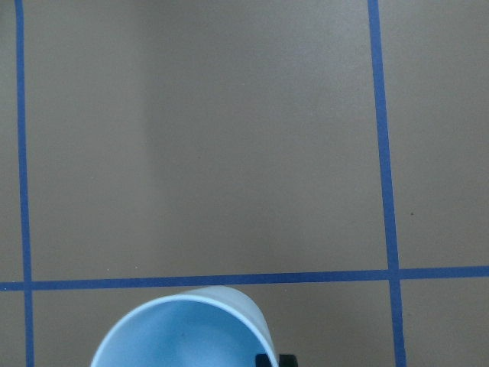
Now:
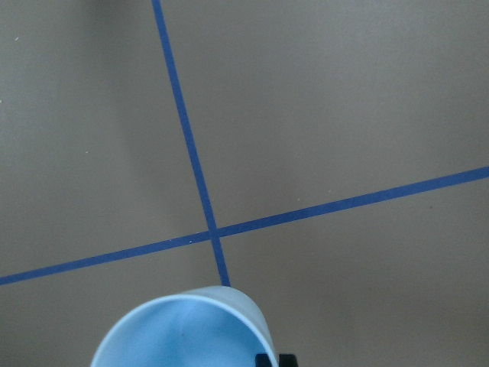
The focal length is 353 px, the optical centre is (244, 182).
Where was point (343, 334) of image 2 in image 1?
out of view
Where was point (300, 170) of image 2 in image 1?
[116, 241]
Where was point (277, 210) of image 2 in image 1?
[89, 275]
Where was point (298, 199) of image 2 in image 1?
[109, 269]
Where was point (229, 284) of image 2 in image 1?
[34, 336]
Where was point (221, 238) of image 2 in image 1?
[34, 291]
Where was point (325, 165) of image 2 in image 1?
[138, 242]
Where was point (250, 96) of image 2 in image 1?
[85, 162]
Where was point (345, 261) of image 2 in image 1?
hidden
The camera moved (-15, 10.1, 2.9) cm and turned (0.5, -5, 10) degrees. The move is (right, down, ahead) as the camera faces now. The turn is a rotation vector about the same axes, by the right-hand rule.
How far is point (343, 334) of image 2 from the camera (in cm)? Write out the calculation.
Same point in image 1: out of view, so can't triangulate
Depth ≈ 35.0 cm
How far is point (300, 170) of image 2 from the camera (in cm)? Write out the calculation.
Same point in image 1: (116, 241)
Lens distortion: small
Corrected for the turn = (116, 241) rotated by (-0.5, 5, -10) degrees = (162, 261)
Disparity in x = 162 − 300 = -138 px
Pixels from centre = 162 − 244 = -82 px
Depth = (focal length × move right − pixels from centre × move ahead) ÷ disparity = (353 × (-15) − (-82) × 2.9) ÷ (-138) = (-5295 − (-237.8)) ÷ (-138) = -5057.2 ÷ (-138) = 36.6 cm
